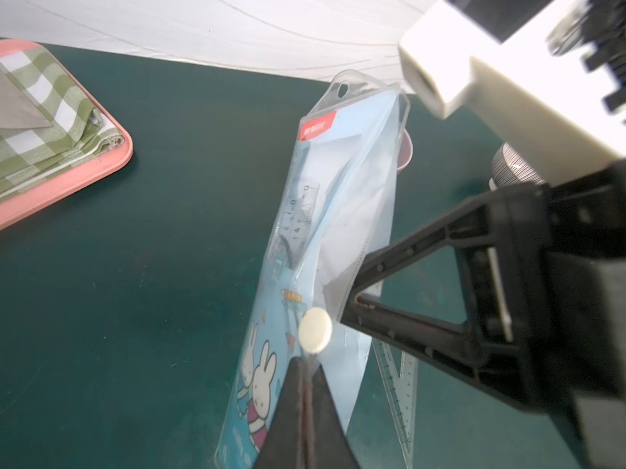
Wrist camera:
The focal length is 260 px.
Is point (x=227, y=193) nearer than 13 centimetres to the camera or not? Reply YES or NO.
NO

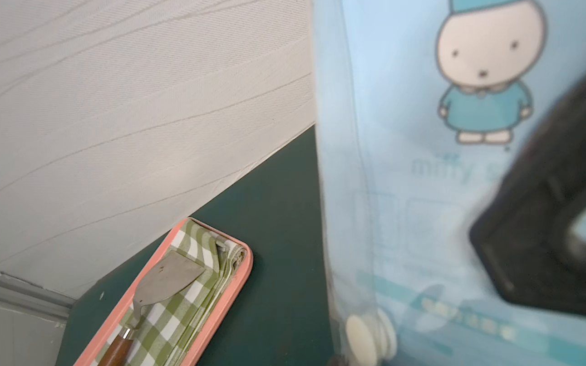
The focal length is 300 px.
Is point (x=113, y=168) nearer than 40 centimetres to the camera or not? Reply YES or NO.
NO

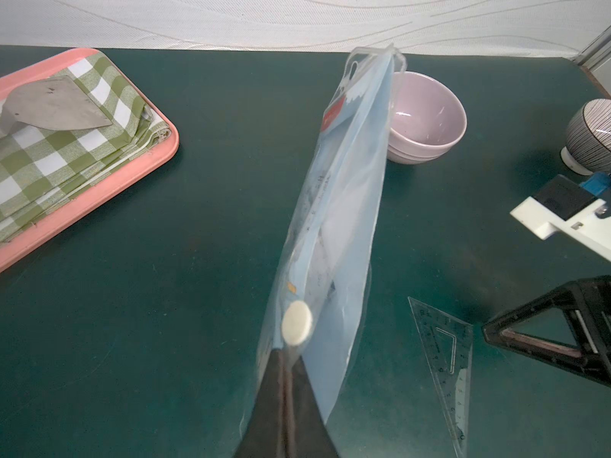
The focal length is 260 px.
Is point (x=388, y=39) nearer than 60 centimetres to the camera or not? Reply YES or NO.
YES

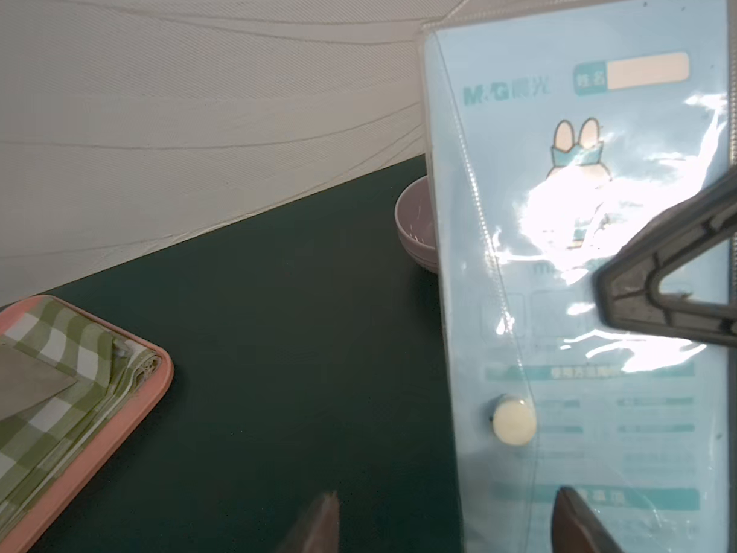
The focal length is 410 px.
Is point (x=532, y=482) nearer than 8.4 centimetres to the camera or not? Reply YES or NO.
NO

